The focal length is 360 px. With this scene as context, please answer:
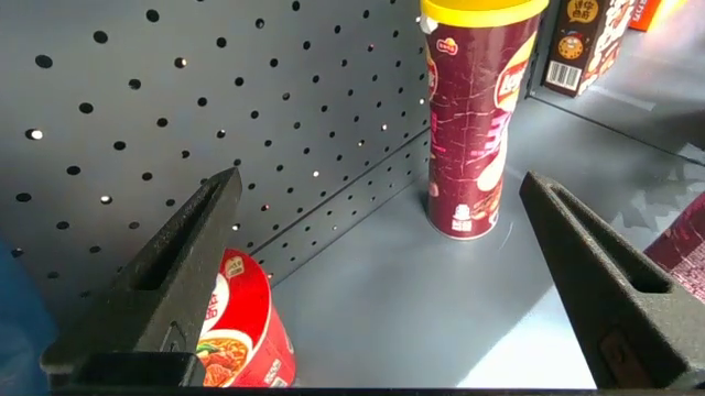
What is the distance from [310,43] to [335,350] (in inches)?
8.33

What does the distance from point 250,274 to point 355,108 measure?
144mm

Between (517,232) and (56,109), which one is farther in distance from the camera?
(517,232)

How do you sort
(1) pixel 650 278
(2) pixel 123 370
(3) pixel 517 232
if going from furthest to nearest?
(3) pixel 517 232, (1) pixel 650 278, (2) pixel 123 370

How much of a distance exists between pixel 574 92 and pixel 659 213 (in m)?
0.178

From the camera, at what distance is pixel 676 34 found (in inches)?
19.87

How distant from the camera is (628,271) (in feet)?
0.281

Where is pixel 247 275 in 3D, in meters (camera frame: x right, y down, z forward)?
(-0.056, 0.039, 0.197)

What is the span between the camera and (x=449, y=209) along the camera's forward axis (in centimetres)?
29.2

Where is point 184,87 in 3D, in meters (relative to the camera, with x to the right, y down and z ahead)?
(-0.085, -0.060, 0.185)

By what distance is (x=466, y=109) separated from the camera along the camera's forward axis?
8.59 inches

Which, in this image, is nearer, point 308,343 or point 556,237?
point 556,237

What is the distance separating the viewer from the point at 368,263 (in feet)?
1.021

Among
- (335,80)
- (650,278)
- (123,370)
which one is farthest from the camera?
(335,80)

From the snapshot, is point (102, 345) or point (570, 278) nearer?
point (102, 345)

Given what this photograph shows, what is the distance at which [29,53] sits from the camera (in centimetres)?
14.3

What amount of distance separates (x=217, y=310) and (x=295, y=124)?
12.8cm

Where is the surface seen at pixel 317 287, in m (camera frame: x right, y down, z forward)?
(-0.027, 0.070, 0.300)

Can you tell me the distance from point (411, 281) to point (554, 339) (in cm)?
11.0

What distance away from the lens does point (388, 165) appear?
328mm

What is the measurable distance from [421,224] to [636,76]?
0.366m

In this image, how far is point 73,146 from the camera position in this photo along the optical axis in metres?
0.167

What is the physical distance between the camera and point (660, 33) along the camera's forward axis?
51.0cm
